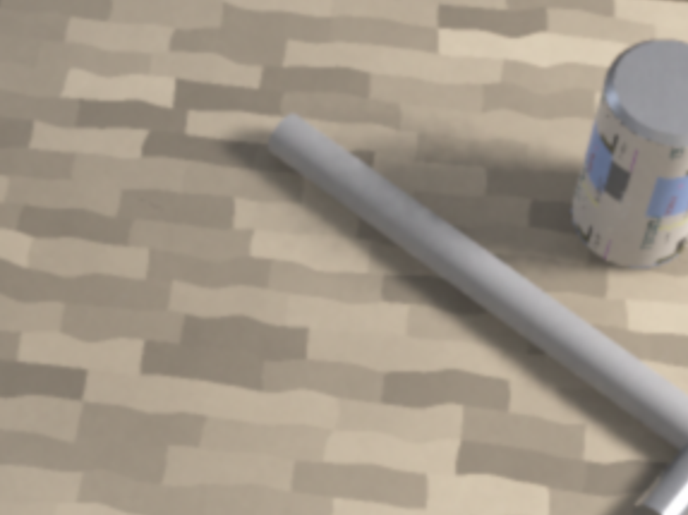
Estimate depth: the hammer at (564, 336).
Approximately 98.7cm.

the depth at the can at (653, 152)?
Approximately 94.5cm.

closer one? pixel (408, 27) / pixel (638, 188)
Pixel (638, 188).

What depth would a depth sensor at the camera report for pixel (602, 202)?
Approximately 100.1cm.

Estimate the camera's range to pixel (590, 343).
Approximately 98.4cm.

